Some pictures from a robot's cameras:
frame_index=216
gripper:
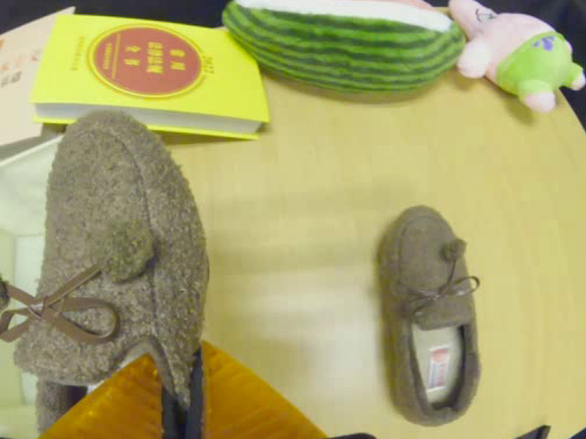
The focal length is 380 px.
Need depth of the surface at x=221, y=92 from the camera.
39.5 cm.
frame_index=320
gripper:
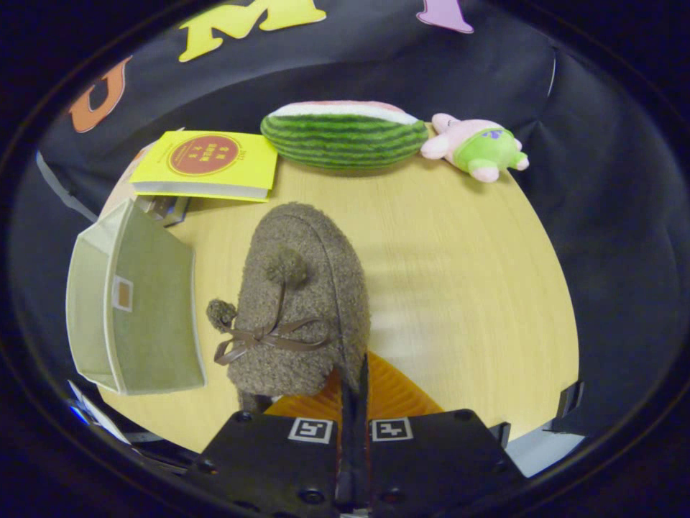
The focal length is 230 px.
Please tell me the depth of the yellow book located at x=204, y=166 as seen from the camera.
31.5 cm.
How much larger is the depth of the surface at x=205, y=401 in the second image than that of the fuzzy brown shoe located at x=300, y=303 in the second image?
10.5 cm.
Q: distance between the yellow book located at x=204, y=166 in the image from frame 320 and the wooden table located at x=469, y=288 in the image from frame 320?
48.1 cm.
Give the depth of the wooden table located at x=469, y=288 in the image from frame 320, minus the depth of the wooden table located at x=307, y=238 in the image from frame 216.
-10.4 cm.
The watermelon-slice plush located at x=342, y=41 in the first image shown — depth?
35.8 cm.
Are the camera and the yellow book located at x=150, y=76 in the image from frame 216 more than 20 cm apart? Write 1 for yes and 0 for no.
1
